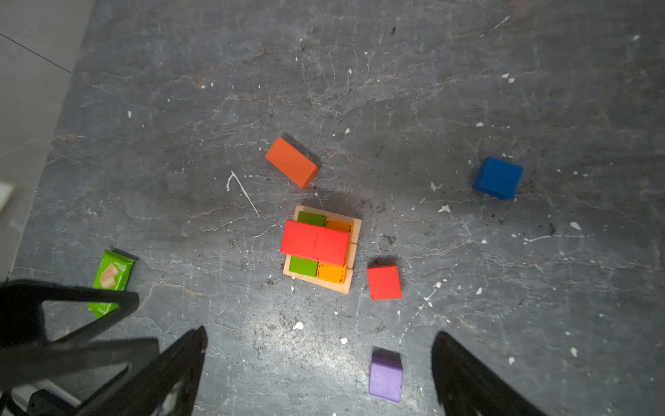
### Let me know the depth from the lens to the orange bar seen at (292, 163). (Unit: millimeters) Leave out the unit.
269

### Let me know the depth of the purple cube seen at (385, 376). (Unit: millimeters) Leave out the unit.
225

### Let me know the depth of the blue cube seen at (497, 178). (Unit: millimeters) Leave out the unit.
221

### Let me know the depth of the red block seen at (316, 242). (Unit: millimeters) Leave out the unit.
209

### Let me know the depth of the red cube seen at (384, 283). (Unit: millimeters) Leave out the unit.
234

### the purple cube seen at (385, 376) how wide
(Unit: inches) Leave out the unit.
1.2

